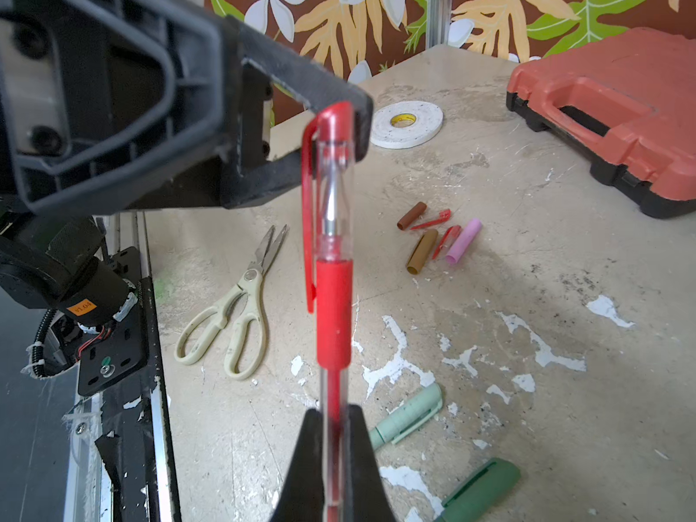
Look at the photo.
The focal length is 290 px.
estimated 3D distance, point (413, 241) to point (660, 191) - 0.219 meters
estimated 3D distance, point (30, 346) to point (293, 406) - 0.357 meters
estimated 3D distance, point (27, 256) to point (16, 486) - 0.198 meters
